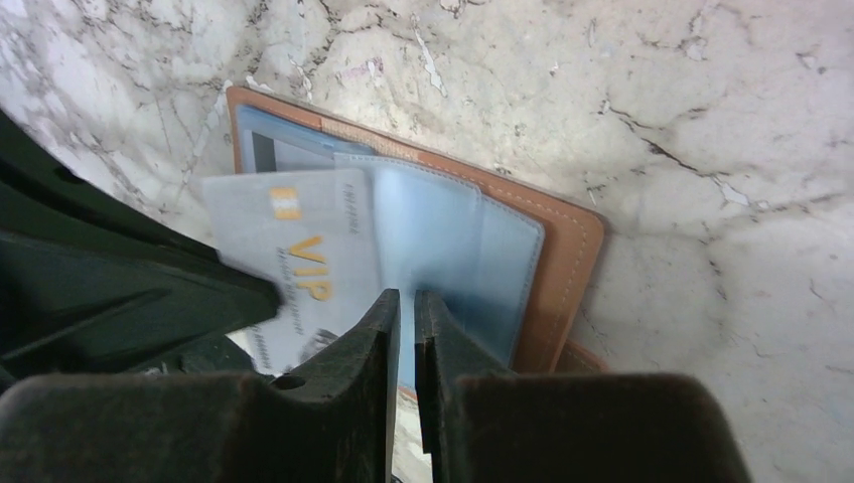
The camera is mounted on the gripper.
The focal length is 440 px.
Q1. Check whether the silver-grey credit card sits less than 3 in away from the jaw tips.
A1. Yes.

